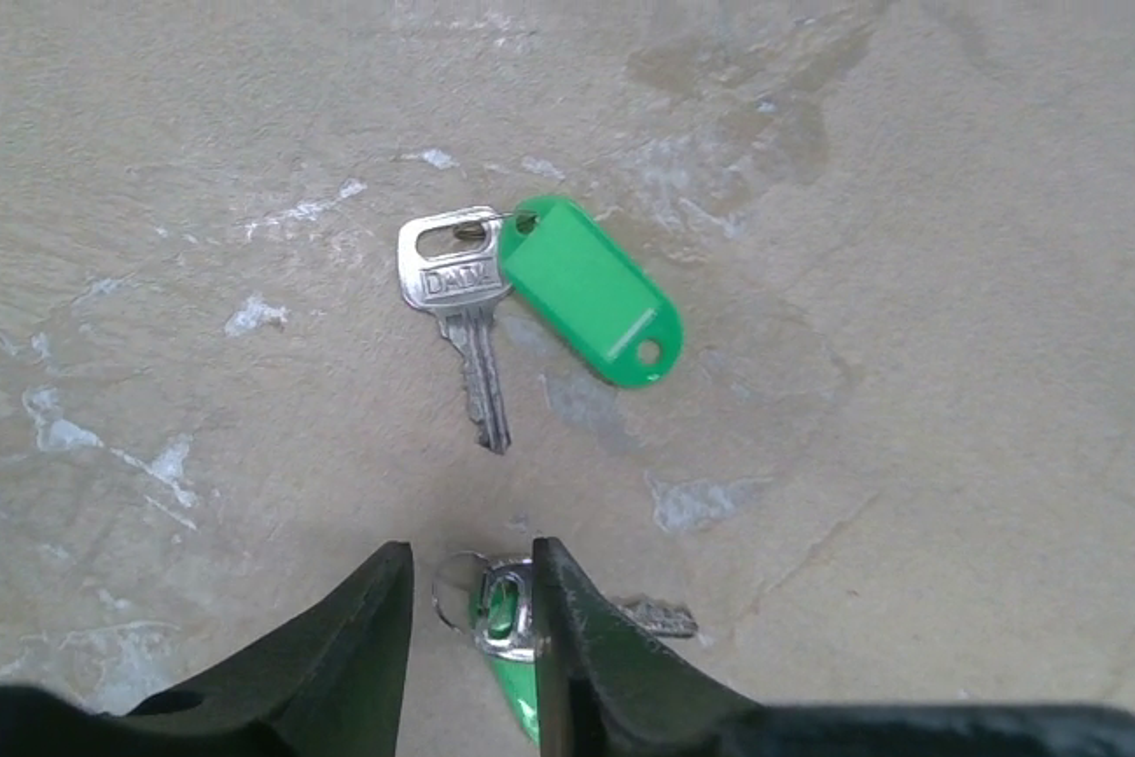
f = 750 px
The green tag at (591, 292) sits 162 mm from the camera.
The breadth of the green tag at (591, 292) is about 22 mm.
As the crow flies, the key at (453, 284) to the green tag at (591, 292) is 30 mm.
The overall length of the green tag at (591, 292) works out to 48 mm.
